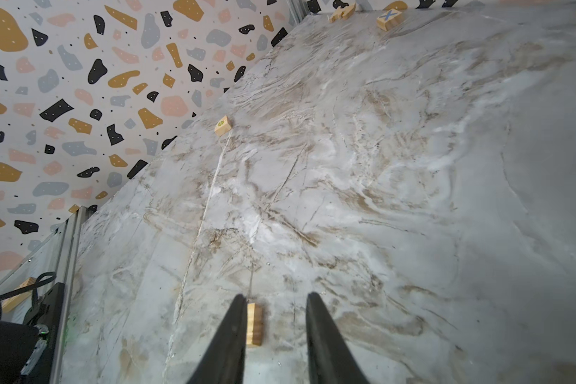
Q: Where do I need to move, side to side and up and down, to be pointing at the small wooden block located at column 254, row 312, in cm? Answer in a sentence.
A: Jog 1.7 centimeters to the left and 11.3 centimeters down.
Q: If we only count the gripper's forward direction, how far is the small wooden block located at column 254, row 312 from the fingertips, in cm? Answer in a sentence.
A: That'd be 7.4 centimeters.
